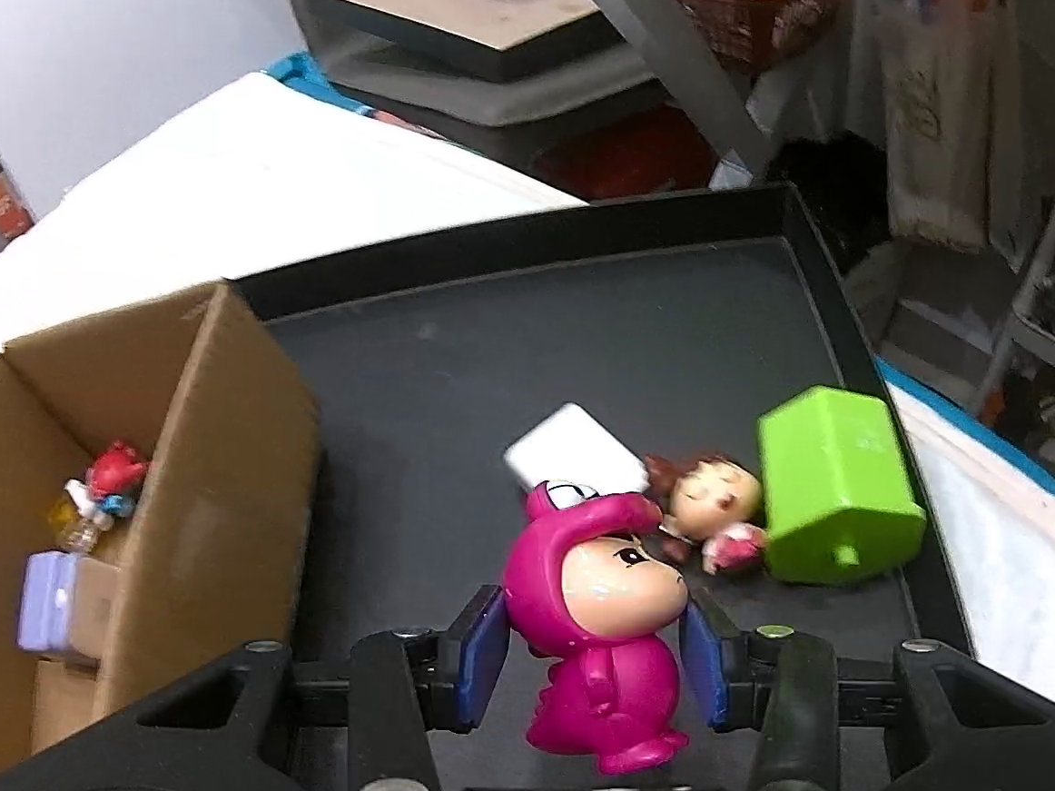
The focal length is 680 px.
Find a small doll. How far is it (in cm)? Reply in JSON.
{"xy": [709, 497], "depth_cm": 21.1}
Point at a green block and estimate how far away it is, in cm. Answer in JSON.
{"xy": [845, 518], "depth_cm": 18.2}
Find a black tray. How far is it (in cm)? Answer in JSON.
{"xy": [678, 316], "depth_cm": 28.9}
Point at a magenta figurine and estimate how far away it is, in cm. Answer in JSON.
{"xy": [587, 599], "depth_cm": 11.4}
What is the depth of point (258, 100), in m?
0.534
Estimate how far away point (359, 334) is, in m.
0.308
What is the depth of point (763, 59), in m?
0.463
